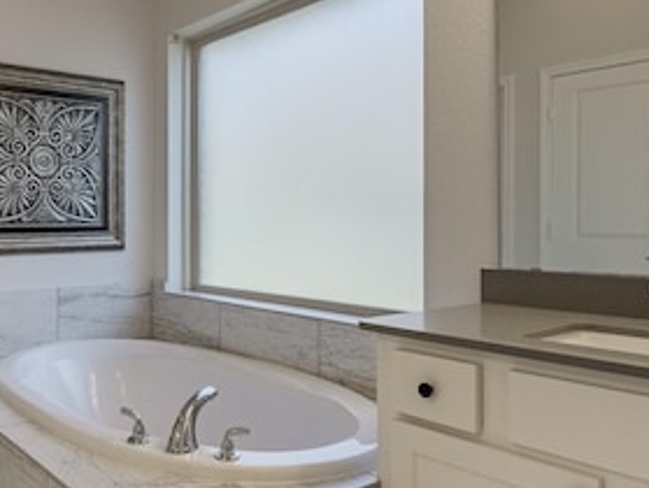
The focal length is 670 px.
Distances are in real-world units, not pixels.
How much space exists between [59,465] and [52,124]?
1725 millimetres

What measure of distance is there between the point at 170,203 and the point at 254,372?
1.09 meters

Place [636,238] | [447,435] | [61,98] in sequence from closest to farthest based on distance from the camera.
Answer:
[447,435] → [636,238] → [61,98]

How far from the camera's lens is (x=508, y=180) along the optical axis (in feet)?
6.20

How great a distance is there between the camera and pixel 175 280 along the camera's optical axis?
3.14 m

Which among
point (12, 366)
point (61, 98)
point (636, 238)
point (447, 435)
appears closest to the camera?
point (447, 435)

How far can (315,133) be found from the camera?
2666 millimetres

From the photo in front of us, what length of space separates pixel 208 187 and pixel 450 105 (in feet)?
4.94

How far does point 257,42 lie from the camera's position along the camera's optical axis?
2.86 meters

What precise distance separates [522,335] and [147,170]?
2243 mm

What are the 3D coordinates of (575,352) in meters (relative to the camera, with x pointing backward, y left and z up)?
(-1.23, -0.42, -0.18)

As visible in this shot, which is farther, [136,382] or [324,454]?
[136,382]

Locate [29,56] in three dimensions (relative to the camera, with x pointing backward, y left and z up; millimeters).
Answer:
(-2697, 1290, 815)

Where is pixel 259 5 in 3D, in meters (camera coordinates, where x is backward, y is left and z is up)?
(-2.74, 0.29, 1.00)

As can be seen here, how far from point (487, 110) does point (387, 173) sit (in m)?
0.56

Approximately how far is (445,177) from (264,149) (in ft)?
3.55

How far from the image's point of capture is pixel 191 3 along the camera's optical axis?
2.91m

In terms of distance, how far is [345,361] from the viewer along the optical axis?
2.30 m

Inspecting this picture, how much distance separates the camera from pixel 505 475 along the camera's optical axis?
1.32 meters

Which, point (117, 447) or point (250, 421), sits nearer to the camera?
point (117, 447)

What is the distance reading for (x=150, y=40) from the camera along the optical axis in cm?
314

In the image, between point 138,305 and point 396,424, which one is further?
point 138,305

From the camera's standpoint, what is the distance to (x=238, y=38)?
2949 millimetres
